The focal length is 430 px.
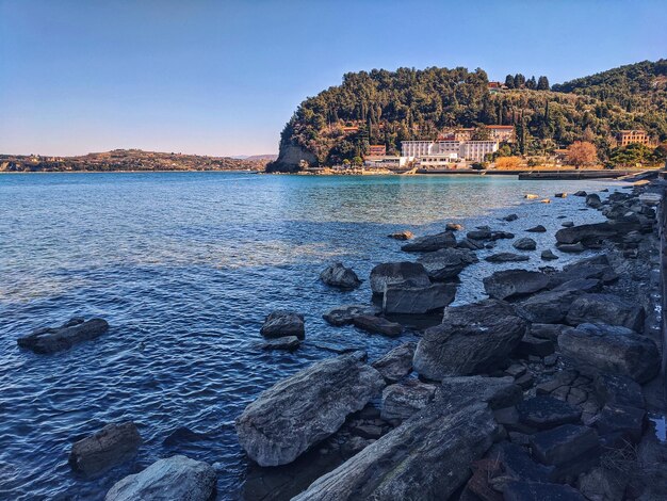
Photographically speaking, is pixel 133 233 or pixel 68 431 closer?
pixel 68 431

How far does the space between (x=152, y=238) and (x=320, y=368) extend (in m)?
35.6

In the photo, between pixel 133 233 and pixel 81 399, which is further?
pixel 133 233

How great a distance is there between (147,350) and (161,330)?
204 centimetres

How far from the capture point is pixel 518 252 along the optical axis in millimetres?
33594

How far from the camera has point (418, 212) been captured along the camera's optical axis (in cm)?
6069

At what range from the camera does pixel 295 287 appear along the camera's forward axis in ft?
81.6

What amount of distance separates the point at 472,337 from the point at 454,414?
4.55 meters

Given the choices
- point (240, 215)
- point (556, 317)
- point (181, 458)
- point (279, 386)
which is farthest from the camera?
point (240, 215)

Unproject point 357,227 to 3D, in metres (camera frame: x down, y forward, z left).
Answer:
(-2.53, 47.22, -2.65)

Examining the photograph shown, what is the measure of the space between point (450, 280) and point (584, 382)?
13369 millimetres

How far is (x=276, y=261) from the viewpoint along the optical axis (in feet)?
104

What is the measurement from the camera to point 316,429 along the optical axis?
33.9ft

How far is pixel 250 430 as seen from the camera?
1013cm

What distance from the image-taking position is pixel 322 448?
33.8 ft

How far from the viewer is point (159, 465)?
30.1 feet

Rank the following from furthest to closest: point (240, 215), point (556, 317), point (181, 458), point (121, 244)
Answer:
point (240, 215) > point (121, 244) > point (556, 317) > point (181, 458)

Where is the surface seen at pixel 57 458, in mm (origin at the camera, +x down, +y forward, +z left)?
(5160, 10570, 6849)

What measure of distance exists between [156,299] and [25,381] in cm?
887

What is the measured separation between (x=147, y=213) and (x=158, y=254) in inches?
1376

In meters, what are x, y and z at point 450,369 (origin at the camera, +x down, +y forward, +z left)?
(3.65, 13.09, -3.58)

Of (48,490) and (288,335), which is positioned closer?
(48,490)

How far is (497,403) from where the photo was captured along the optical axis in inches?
404
